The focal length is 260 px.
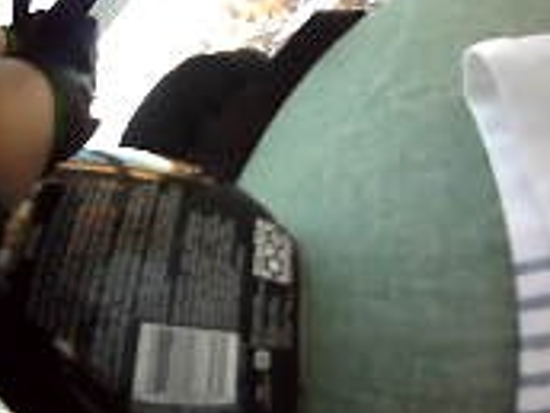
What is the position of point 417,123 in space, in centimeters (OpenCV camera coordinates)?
(7.6, -4.6, 12.4)

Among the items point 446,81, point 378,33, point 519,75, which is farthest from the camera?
point 378,33

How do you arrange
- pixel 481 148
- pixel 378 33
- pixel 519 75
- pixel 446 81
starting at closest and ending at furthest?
1. pixel 519 75
2. pixel 481 148
3. pixel 446 81
4. pixel 378 33

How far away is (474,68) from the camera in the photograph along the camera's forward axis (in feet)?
0.251

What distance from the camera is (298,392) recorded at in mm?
109

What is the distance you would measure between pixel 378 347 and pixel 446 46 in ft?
0.607

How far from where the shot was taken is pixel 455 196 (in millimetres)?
90

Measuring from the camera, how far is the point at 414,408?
0.066 metres

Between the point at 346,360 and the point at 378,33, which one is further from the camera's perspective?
the point at 378,33

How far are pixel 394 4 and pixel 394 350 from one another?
33.3 centimetres

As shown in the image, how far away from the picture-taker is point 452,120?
4.11 inches

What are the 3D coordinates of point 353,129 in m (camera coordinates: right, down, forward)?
(0.053, -0.053, 0.169)

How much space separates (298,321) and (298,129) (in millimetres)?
176

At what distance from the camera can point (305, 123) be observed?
23.8 centimetres

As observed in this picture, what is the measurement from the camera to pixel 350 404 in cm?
8.6

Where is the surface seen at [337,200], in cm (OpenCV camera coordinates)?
(3.7, -0.4, 15.1)

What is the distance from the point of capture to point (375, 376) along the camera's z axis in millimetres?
84

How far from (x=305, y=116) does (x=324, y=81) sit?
0.161 feet

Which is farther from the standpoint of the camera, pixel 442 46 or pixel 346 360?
pixel 442 46

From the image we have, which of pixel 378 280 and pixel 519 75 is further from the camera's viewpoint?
pixel 378 280

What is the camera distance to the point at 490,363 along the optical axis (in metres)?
0.053

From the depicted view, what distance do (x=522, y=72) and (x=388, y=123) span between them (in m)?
0.090

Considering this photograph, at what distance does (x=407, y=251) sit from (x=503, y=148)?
59mm
